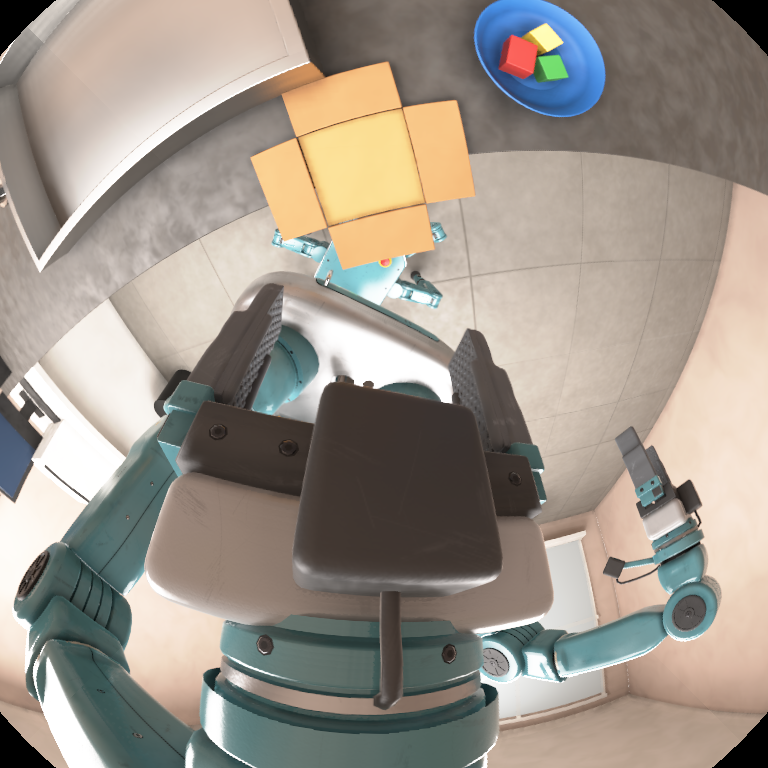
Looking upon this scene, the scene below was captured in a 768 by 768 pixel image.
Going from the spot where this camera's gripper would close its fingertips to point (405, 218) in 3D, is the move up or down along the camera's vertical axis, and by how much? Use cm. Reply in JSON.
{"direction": "up", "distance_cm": 19.7}

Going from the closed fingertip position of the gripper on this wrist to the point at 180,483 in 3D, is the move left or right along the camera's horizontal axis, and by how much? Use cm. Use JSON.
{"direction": "left", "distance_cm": 3.7}

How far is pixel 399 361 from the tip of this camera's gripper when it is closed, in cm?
37.7

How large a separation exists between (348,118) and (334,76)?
0.213 ft

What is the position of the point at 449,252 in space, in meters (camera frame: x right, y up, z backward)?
(0.293, 0.588, -1.255)

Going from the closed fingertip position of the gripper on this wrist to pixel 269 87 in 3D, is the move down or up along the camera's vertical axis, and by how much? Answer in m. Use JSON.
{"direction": "up", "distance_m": 0.305}

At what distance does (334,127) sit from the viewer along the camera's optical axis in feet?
0.94

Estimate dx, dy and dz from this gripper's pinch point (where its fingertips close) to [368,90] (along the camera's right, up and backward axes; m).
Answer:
(-0.013, 0.329, -0.093)

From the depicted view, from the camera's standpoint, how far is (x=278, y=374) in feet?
1.44

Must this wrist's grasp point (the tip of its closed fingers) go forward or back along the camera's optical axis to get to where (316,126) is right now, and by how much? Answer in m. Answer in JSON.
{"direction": "forward", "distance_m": 0.126}

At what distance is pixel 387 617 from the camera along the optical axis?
3.7cm

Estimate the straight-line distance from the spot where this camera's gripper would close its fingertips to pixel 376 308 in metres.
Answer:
0.37

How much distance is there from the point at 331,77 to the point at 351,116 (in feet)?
0.21

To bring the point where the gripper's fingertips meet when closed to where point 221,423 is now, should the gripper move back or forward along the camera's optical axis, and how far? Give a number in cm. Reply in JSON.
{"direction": "back", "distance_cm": 8.9}

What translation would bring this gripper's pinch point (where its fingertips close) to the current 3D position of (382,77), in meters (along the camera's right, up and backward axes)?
(0.004, 0.343, -0.080)

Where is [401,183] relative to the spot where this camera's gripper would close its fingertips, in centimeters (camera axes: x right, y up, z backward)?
(2.9, 23.7, -18.9)

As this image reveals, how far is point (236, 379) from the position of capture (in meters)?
0.09

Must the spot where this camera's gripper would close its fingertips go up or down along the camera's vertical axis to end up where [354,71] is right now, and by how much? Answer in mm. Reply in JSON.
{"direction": "up", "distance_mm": 350}

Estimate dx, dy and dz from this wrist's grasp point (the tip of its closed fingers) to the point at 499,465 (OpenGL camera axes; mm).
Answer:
(39, -52, 76)

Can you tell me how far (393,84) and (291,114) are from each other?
0.13 metres
